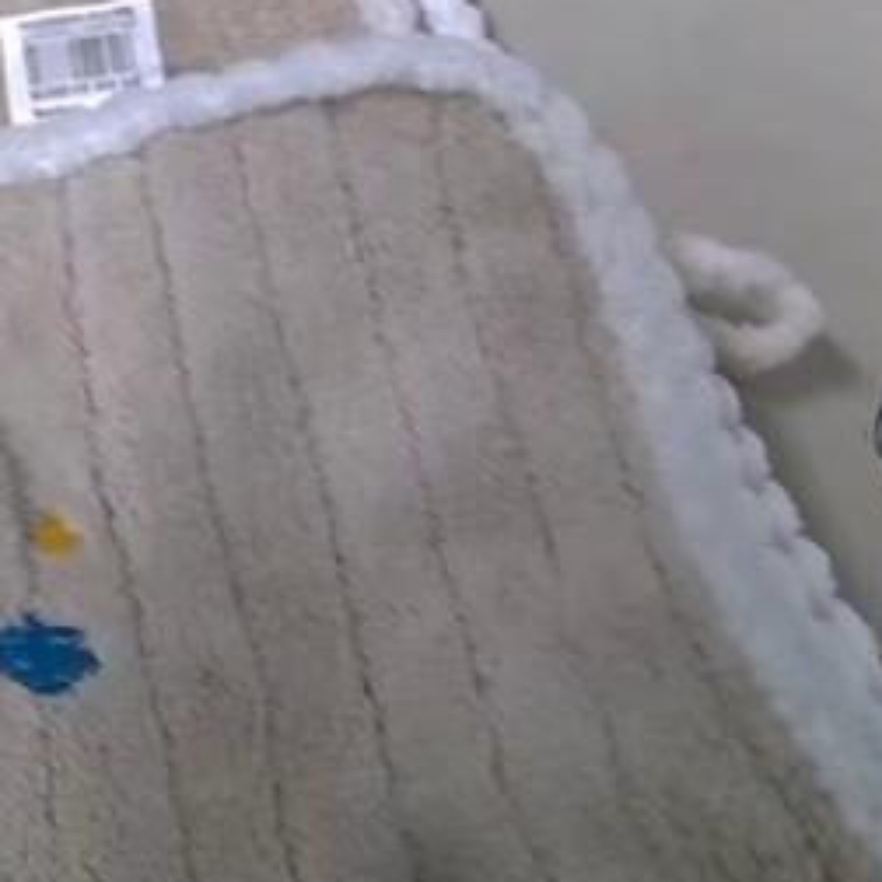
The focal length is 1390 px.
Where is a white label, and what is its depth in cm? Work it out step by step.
Location: (71, 57)
Endpoints: (5, 72), (160, 46)
Size in the image = √((160 − 5)² + (72 − 46)²) = 157 px
Physical size ≈ 2.5 cm
Depth = focal length × physical size ÷ size in the image = 1390 × 2.5 ÷ 157 = 22.1 cm
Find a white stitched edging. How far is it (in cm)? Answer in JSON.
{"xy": [862, 733], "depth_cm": 15.0}
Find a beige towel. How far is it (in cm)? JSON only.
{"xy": [474, 827], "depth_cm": 14.5}
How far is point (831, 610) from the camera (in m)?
0.160
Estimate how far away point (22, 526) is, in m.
0.167
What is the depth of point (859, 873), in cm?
14.0
